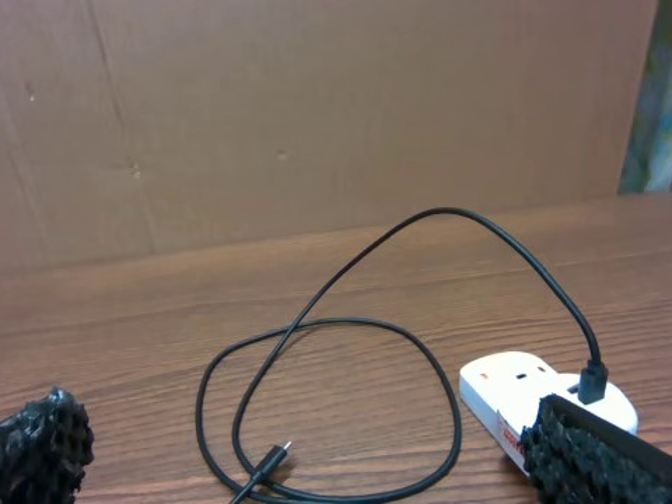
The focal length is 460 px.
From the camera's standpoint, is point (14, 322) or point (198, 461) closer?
point (198, 461)

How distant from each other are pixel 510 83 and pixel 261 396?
0.49 m

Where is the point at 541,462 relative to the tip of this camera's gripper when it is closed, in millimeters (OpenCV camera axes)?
(46, 8, -1)

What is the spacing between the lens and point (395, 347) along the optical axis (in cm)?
39.9

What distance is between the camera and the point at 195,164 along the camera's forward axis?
23.07 inches

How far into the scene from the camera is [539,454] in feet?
0.31

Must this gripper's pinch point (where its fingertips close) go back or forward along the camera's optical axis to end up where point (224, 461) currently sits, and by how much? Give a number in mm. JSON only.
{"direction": "forward", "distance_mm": 211}

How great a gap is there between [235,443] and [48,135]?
468 mm

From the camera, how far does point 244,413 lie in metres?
0.34

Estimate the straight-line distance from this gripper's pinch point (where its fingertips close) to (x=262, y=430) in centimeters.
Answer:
25.6

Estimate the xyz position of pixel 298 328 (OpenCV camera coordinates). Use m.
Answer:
(-0.036, 0.073, 0.437)

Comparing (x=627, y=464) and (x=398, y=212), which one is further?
(x=398, y=212)

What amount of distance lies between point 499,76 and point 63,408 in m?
0.61

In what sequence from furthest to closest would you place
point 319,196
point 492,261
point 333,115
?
point 319,196 > point 333,115 > point 492,261

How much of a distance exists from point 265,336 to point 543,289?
0.28 meters

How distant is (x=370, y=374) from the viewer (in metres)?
0.37

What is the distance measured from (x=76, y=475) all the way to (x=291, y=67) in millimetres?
536

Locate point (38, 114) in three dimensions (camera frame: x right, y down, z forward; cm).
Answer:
(-36.7, -17.0, 53.8)

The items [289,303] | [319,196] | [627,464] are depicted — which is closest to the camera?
[627,464]

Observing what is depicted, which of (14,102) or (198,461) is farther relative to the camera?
(14,102)

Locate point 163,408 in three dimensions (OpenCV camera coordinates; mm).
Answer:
(-138, 124, 355)

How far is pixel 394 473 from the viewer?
28.9 cm

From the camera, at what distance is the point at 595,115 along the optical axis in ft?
2.02

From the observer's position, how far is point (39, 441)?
7.5 cm

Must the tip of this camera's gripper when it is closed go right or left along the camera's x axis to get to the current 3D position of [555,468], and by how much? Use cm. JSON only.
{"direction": "right", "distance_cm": 4.7}

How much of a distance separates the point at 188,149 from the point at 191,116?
0.04m

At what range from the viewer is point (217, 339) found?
1.413ft
